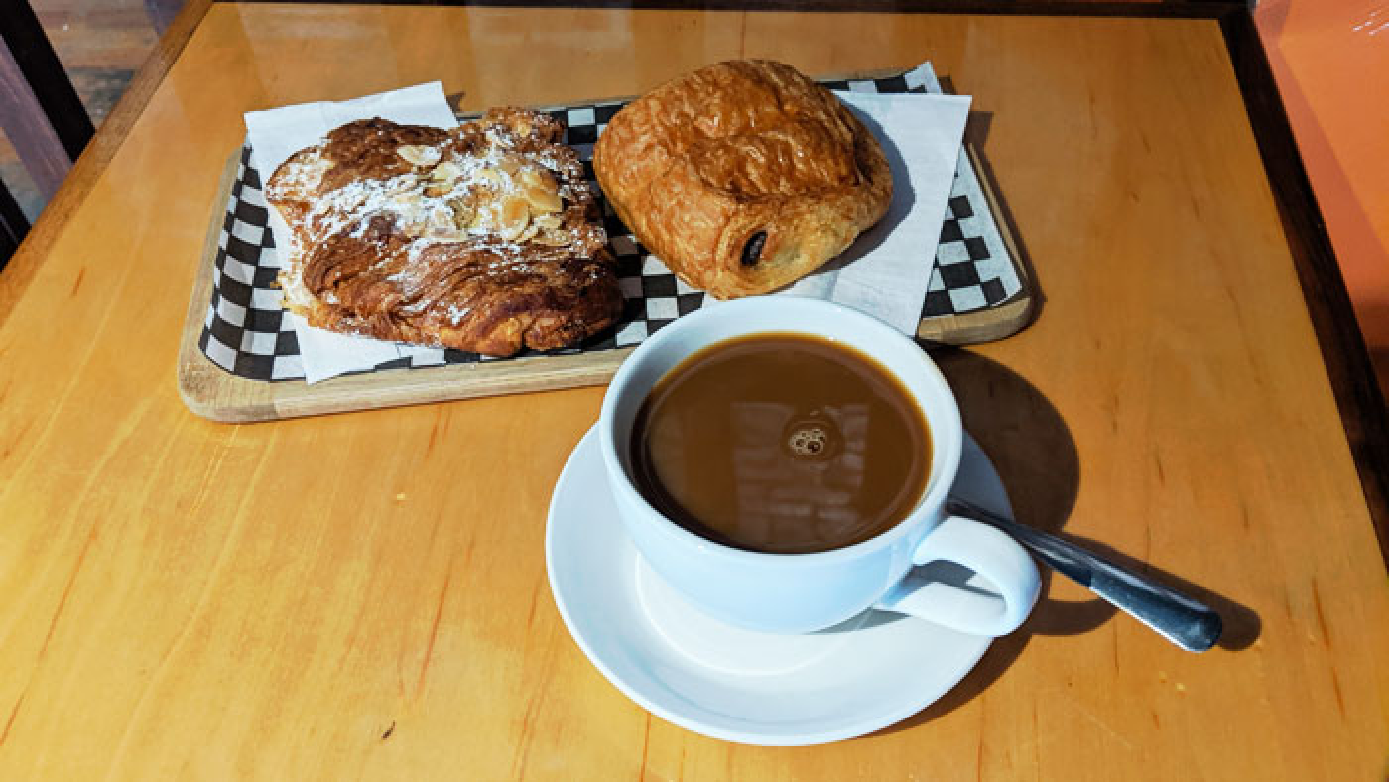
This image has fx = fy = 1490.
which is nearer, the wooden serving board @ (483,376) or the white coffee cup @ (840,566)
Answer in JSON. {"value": "white coffee cup"}
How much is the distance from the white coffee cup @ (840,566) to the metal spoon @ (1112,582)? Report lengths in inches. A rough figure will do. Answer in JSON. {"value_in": 4}
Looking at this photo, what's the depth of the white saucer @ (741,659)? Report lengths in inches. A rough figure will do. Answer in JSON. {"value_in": 19}
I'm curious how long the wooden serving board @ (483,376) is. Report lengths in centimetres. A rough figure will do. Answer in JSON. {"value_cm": 33}
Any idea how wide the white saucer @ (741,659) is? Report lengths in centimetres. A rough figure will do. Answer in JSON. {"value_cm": 13}
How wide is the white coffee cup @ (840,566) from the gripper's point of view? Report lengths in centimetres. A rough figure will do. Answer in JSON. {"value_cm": 10}
